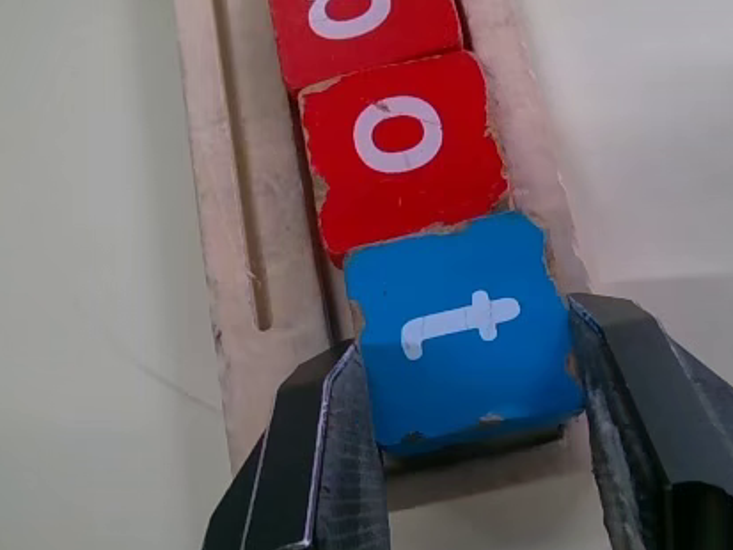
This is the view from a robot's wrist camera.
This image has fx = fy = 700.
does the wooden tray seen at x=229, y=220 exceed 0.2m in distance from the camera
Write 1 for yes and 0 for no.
0
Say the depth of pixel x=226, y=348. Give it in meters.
Maybe 0.111m.
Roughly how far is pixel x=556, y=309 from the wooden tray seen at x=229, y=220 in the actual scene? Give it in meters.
They're about 0.055m apart.
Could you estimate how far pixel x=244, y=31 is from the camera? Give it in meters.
0.128m, roughly.
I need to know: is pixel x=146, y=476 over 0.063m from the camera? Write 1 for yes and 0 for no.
1
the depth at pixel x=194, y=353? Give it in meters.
The depth is 0.126m.
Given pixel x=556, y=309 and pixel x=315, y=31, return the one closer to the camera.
Pixel x=556, y=309 is closer to the camera.
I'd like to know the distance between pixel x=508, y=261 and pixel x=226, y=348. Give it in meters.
Close to 0.046m.
